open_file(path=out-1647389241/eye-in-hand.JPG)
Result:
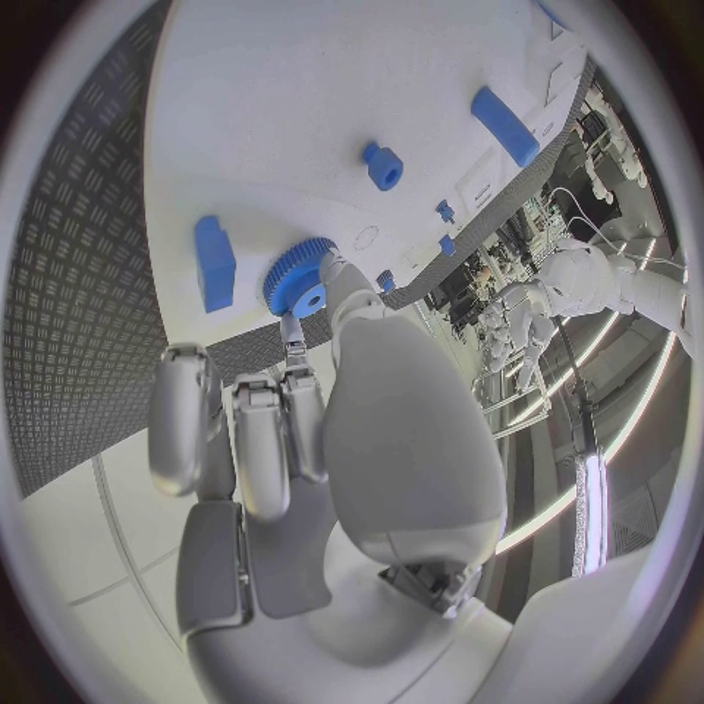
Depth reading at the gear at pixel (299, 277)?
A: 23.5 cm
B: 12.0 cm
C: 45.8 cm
B: 12.0 cm
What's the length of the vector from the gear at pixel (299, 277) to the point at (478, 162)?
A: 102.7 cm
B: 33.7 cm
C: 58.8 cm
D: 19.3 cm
D: 19.3 cm
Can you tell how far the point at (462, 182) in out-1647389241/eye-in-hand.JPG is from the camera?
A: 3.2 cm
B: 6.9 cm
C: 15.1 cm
C: 15.1 cm
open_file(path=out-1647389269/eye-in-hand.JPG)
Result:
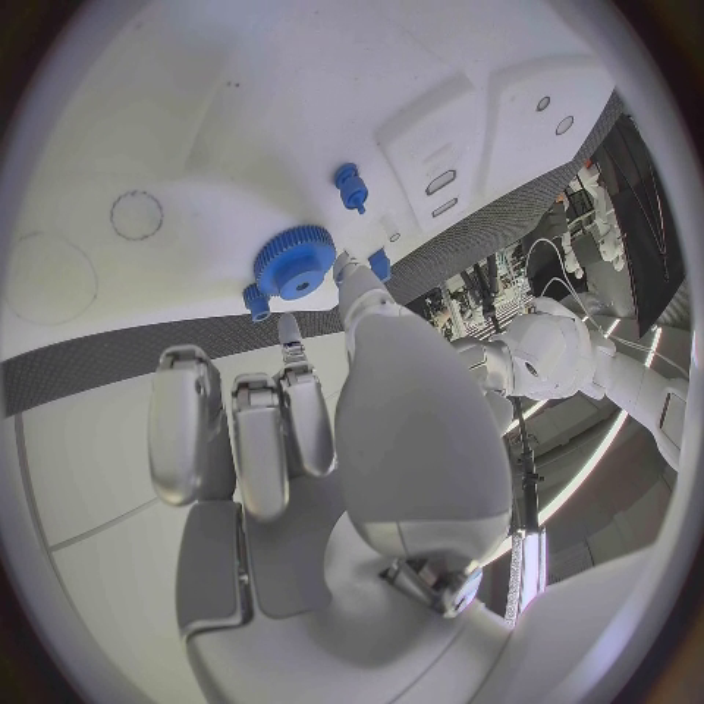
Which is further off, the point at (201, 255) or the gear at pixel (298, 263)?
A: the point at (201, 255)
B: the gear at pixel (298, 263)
B: the gear at pixel (298, 263)
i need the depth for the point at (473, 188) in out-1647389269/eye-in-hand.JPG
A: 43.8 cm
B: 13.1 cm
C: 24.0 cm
B: 13.1 cm
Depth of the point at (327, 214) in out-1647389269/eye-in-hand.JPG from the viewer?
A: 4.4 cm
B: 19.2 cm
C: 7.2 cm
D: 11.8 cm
D: 11.8 cm
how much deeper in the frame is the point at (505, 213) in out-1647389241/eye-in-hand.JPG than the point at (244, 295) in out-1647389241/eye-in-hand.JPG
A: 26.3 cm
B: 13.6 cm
A: 26.3 cm
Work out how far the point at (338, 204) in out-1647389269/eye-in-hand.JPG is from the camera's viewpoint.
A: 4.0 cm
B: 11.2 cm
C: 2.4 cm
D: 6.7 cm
B: 11.2 cm
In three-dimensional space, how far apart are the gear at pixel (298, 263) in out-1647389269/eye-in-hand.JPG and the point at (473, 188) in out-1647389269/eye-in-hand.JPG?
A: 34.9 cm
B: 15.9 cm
B: 15.9 cm
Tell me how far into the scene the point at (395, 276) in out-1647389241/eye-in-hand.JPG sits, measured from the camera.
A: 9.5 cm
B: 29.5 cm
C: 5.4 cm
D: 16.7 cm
B: 29.5 cm
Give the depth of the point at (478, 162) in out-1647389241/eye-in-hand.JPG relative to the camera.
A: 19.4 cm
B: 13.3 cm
B: 13.3 cm
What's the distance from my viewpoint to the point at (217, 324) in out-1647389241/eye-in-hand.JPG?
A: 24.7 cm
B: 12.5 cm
B: 12.5 cm
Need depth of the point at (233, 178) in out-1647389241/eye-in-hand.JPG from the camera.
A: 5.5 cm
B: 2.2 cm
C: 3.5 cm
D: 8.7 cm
A: 5.5 cm
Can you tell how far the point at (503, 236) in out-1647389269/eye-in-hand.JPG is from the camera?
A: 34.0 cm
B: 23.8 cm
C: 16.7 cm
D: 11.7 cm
A: 34.0 cm
